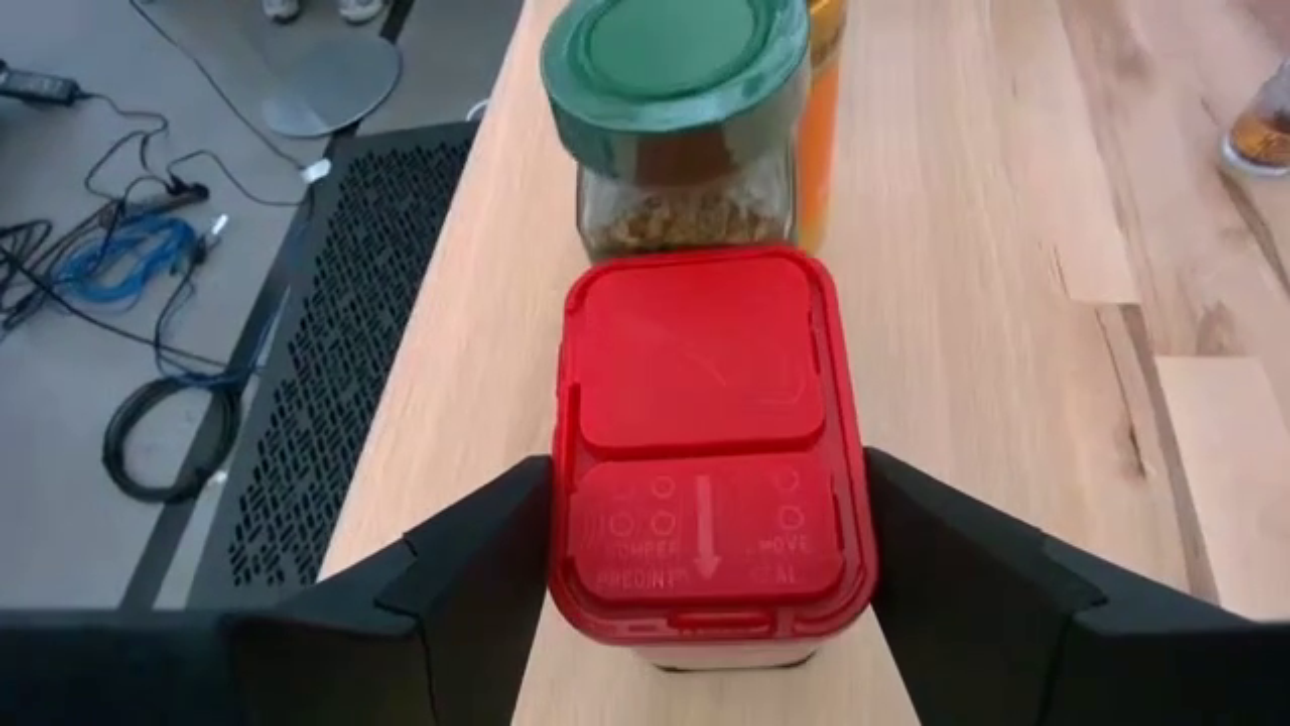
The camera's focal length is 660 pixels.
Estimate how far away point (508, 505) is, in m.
0.083
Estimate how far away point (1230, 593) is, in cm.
27.3
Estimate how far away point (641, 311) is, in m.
0.111
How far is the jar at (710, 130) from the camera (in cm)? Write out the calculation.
Physical size ≈ 3.8 cm
Edges: (557, 130), (795, 130)
Apparent size = 795 - 557 = 238 px
Distance from the camera = focal length · physical size / apparent size = 660 · 3.8 / 238 = 10.5 cm
